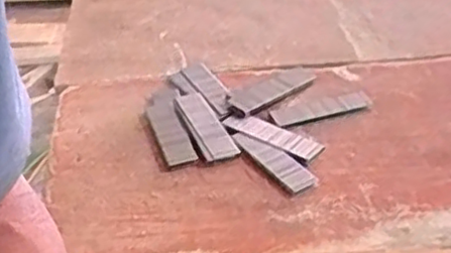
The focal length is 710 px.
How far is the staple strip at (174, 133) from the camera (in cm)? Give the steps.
Edges: (157, 91), (180, 165)
True span ≈ 6.5 cm
Span in pixels = √((180 − 157)² + (165 − 91)²) = 77 px
Distance = focal length × true span / span in pixels = 710 × 6.5 / 77 = 59.9 cm
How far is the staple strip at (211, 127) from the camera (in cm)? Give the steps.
Edges: (183, 95), (226, 159)
True span ≈ 6.5 cm
Span in pixels = √((226 − 183)² + (159 − 95)²) = 77 px
Distance = focal length × true span / span in pixels = 710 × 6.5 / 77 = 59.9 cm
